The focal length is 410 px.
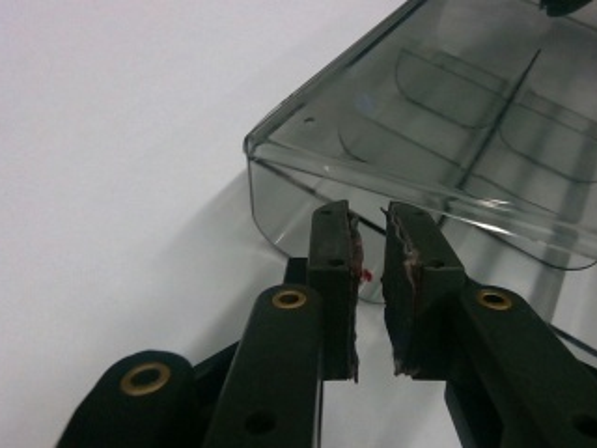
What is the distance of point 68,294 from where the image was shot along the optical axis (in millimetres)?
141

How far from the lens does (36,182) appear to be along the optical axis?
0.552 feet

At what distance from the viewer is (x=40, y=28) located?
228 mm

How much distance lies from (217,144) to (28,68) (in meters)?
0.107

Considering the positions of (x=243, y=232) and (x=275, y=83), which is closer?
(x=243, y=232)

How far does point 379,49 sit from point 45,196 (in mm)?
154

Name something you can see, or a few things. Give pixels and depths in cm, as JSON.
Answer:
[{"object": "box", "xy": [495, 120], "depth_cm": 20.8}]

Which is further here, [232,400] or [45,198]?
[45,198]

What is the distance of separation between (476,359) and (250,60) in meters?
0.206

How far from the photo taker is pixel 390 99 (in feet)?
0.686

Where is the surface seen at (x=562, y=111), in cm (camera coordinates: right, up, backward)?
(15.1, 6.4, -21.8)

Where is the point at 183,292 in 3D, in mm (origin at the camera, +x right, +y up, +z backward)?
(-40, -24, -144)

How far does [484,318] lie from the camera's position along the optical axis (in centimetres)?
6.6

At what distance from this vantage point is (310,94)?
147 mm

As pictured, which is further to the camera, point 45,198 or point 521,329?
point 45,198

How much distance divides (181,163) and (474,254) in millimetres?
129

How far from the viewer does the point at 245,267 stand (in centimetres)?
15.1

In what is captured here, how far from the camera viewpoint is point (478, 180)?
0.597 ft
